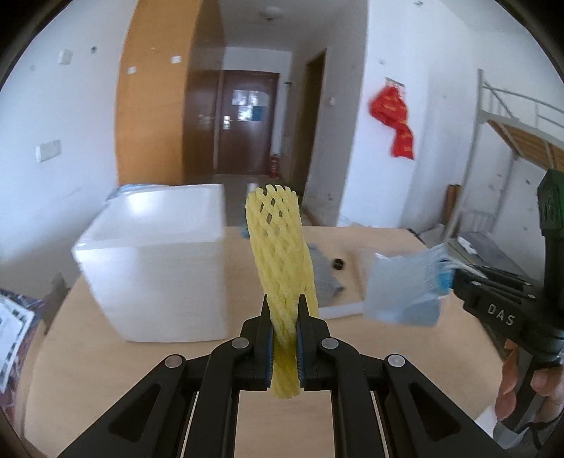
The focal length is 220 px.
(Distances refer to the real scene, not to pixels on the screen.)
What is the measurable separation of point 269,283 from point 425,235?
2213 mm

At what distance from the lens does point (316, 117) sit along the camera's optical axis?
8.186 feet

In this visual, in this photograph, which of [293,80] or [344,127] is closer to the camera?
[344,127]

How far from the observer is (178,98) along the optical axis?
1118 millimetres

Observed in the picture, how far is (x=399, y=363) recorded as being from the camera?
0.062 metres

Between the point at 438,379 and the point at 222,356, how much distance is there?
33.5 centimetres

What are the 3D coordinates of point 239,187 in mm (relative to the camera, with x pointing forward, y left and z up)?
(3200, 670, 885)

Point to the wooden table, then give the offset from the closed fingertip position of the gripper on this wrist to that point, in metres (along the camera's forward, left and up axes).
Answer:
(141,370), offset (0.068, 0.181, -0.126)

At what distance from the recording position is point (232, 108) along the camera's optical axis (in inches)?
126.19

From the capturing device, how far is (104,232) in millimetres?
192

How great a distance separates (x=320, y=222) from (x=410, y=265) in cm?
202.2

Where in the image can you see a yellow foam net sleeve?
[280,247]

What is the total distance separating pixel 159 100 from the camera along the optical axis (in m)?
1.082

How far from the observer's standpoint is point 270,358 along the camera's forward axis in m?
0.075

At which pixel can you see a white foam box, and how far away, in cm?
[155, 261], 17.5 cm

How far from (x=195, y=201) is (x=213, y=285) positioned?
0.522 ft

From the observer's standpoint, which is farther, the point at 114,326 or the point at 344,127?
the point at 344,127

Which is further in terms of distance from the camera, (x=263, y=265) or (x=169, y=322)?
(x=169, y=322)

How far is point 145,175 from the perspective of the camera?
4.427 ft

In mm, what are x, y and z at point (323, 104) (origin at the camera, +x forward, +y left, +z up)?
(1868, -417, 1443)
